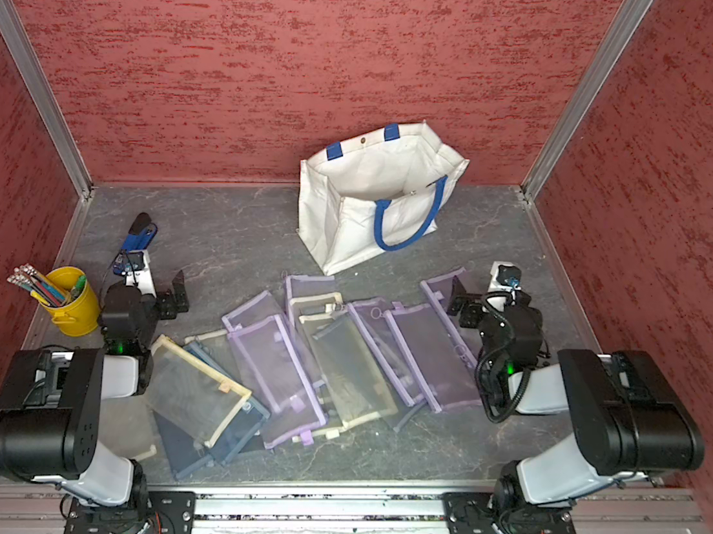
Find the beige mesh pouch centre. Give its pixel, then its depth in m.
(357, 390), 0.850 m
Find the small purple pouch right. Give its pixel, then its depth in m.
(438, 289), 1.022 m
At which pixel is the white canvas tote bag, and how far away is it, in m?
(386, 187), 1.144 m
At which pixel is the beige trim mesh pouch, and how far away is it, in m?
(199, 400), 0.884 m
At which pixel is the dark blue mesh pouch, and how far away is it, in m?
(188, 457), 0.806 m
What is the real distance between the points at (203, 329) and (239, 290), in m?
0.118
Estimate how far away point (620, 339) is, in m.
0.938
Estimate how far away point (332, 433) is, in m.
0.832
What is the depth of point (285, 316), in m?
0.948
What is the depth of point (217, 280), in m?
1.045
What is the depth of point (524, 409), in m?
0.667
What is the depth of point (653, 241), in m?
0.858
